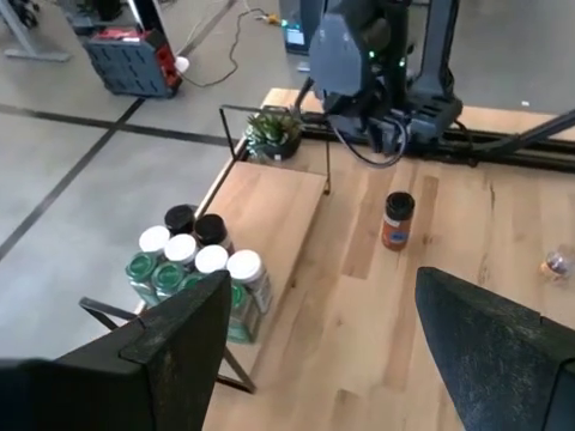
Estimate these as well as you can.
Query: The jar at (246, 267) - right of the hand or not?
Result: No.
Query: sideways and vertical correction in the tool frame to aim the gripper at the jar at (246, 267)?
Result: 6.1 cm to the left, then 17.8 cm down.
